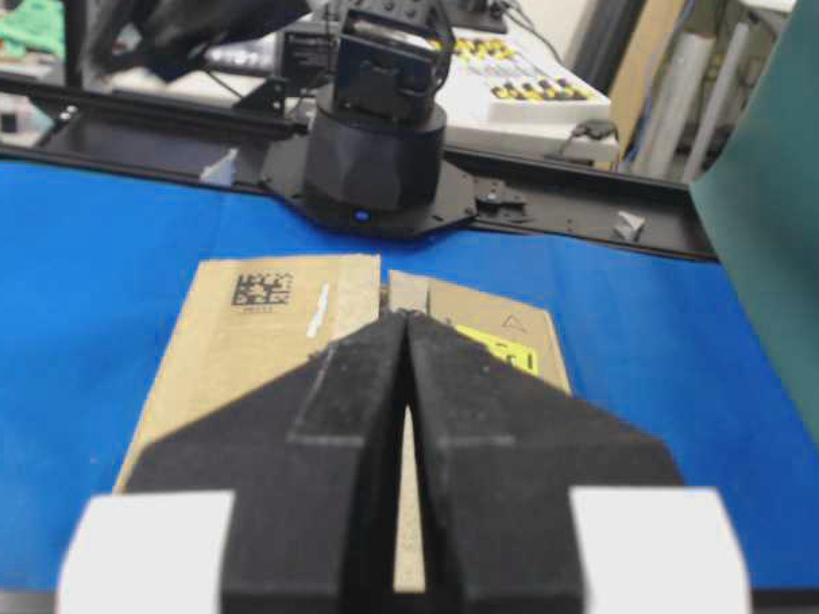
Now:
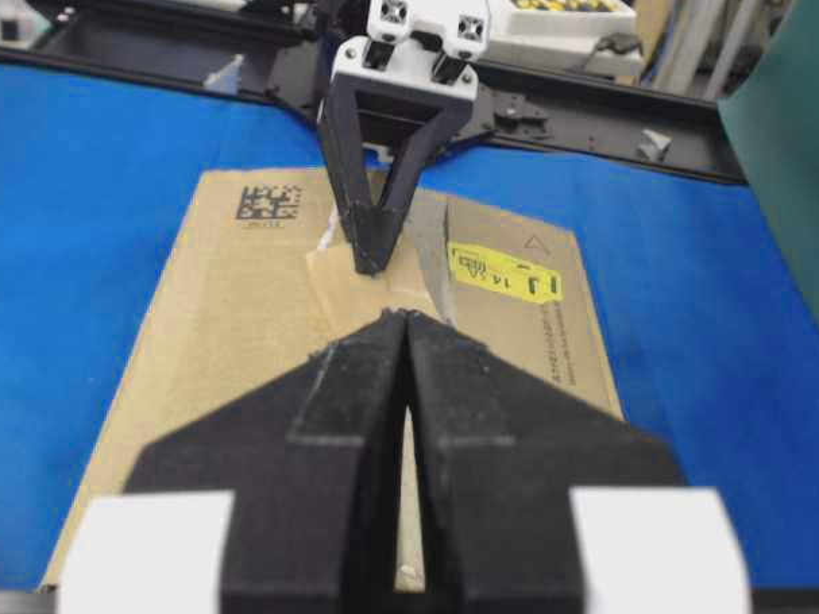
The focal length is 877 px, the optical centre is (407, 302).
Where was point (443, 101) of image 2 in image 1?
moved
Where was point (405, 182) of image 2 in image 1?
moved
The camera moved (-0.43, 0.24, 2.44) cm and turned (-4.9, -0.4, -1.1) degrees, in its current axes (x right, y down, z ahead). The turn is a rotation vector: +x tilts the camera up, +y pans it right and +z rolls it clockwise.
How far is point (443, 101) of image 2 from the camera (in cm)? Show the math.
Same point in image 1: it moved, so can't triangulate
Estimated depth ≈ 36.0 cm
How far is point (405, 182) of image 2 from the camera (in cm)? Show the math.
Same point in image 1: it moved, so can't triangulate
Estimated depth ≈ 36.9 cm
